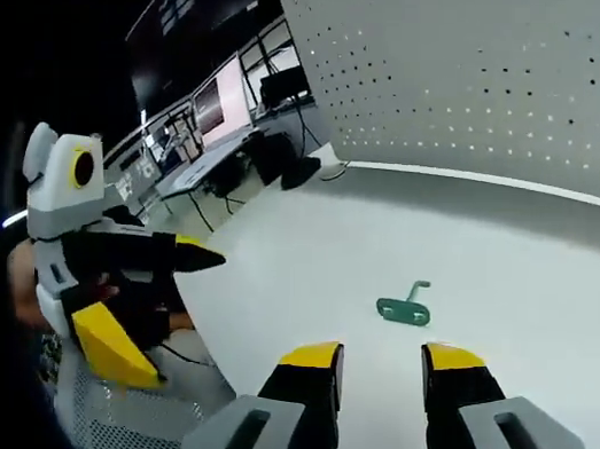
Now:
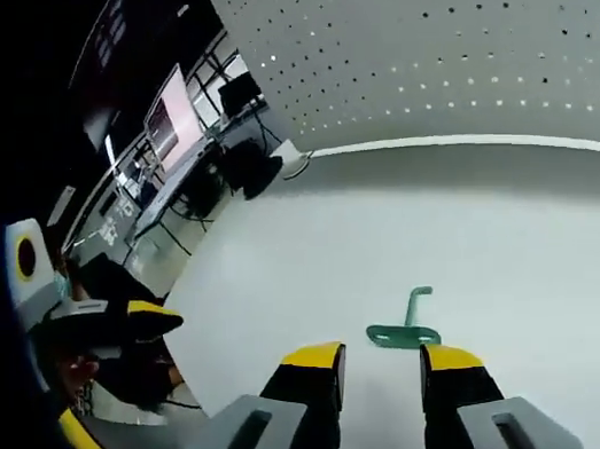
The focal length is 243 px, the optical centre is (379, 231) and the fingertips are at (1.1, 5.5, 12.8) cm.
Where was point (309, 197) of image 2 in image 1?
[340, 199]
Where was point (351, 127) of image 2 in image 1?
[388, 149]
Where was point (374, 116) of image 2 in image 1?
[409, 143]
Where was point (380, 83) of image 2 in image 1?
[418, 118]
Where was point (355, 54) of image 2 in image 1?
[401, 90]
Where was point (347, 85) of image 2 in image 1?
[390, 114]
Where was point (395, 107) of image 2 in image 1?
[427, 139]
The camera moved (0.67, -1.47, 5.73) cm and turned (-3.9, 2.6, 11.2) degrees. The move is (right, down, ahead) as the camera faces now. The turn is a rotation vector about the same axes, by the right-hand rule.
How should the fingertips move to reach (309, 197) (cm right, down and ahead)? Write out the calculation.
Same point in image 1: (340, 199)
Lens distortion: too large to triangulate
Depth ≈ 30.1 cm
Right of the camera ≈ -9.0 cm
Down from the camera ≈ -4.3 cm
Offset = (right, down, depth) - fingertips = (-9.0, -4.3, 30.1) - (1.1, 5.5, 12.8) = (-10.1, -9.8, 17.3) cm
Between the fingers? no
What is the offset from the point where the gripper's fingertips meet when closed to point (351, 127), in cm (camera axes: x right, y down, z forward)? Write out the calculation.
Same point in image 1: (388, 149)
Lens distortion: small
With the camera's turn undone = (388, 149) rotated by (3.9, -2.6, -11.2) degrees = (359, 131)
Disparity in x = 359 - 351 = 8 px, too small to triangulate
Depth ≈ 30.6 cm
Right of the camera ≈ -3.8 cm
Down from the camera ≈ -14.0 cm
Offset = (right, down, depth) - fingertips = (-3.8, -14.0, 30.6) - (1.1, 5.5, 12.8) = (-4.9, -19.5, 17.8) cm
Between the fingers? no
